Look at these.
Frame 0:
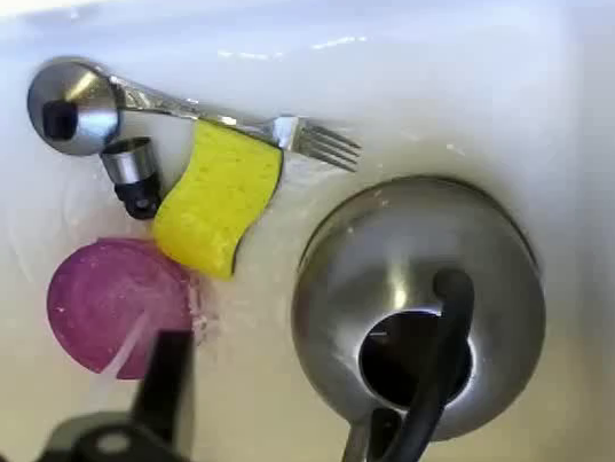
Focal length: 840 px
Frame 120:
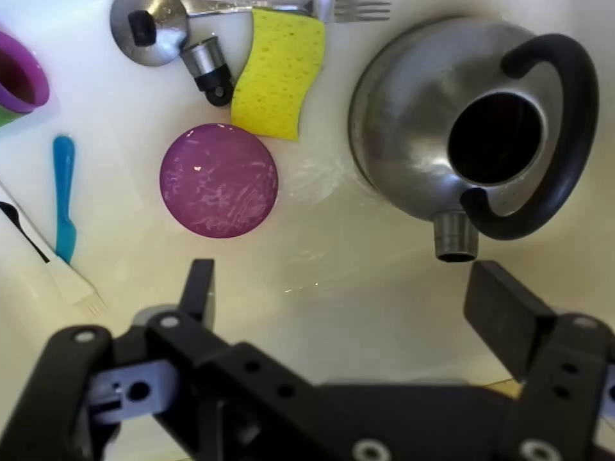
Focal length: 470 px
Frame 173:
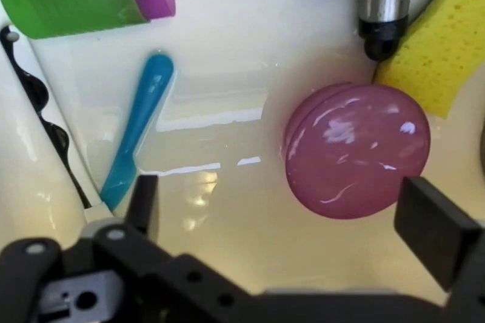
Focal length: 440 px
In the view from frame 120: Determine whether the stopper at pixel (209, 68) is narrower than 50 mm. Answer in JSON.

{"estimate": true}

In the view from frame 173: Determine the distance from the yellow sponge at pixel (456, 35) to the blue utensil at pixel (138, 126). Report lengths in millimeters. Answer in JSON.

{"estimate_mm": 266}

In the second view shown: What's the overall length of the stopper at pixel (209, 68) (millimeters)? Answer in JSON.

{"estimate_mm": 64}

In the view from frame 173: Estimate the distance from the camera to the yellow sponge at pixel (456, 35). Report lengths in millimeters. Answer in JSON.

{"estimate_mm": 353}

